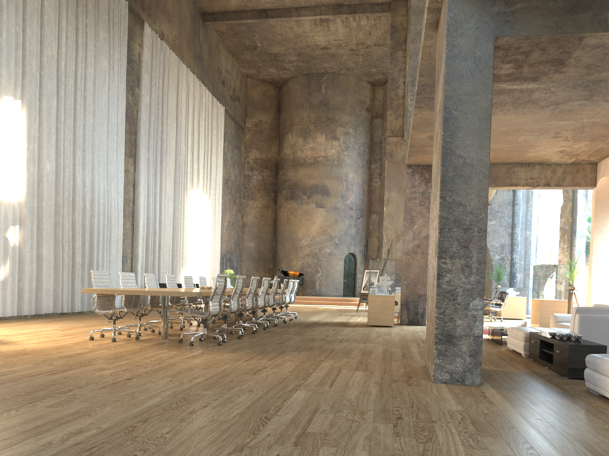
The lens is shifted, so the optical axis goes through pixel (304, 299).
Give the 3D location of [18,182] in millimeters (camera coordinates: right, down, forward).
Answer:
(-5786, -2352, 10583)

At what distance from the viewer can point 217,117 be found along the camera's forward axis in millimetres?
22337

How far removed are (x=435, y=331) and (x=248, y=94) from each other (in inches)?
985

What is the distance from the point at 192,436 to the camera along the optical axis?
9.97 ft

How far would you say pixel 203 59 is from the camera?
2093 cm

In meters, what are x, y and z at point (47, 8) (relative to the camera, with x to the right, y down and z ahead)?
(-5.56, -6.28, 11.30)

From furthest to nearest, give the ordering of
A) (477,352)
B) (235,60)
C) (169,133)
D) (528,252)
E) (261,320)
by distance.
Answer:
(528,252) → (235,60) → (169,133) → (261,320) → (477,352)

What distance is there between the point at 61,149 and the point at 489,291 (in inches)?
564

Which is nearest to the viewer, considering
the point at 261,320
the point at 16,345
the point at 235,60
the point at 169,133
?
the point at 16,345

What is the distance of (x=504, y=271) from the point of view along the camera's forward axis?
18.4 meters

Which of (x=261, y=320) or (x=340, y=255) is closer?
(x=261, y=320)

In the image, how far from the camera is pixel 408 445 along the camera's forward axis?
9.81 ft

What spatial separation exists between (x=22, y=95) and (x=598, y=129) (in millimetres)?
11201

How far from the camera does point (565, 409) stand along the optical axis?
402 cm

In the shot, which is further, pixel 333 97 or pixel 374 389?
pixel 333 97

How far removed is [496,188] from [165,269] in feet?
35.5

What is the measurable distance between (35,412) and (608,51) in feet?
19.4

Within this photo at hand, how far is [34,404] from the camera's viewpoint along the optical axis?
12.2ft

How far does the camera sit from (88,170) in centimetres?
1314

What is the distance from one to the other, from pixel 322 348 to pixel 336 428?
4.14 m

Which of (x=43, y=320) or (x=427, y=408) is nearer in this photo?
(x=427, y=408)

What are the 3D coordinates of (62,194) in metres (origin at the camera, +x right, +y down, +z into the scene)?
(-5.61, -2.42, 12.13)

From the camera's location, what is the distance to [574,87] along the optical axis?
7.49 m
